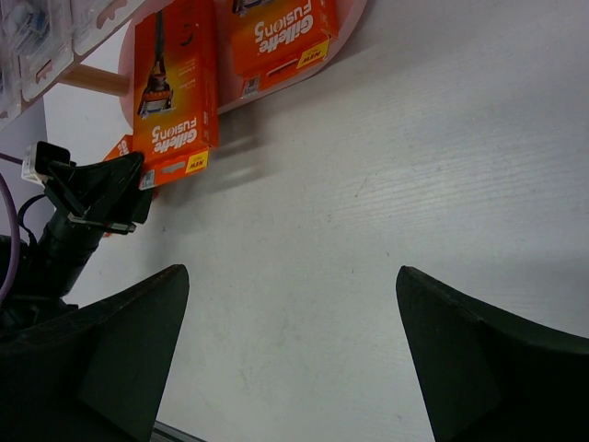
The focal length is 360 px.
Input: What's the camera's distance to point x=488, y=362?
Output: about 0.077 meters
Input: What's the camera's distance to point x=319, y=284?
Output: about 0.353 meters
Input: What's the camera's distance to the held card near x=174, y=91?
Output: about 0.367 meters
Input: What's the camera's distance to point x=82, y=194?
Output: about 0.384 meters
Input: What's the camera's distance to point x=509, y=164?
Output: about 0.250 meters
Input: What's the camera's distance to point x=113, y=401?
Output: about 0.088 meters
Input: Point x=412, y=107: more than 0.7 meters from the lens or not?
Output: no
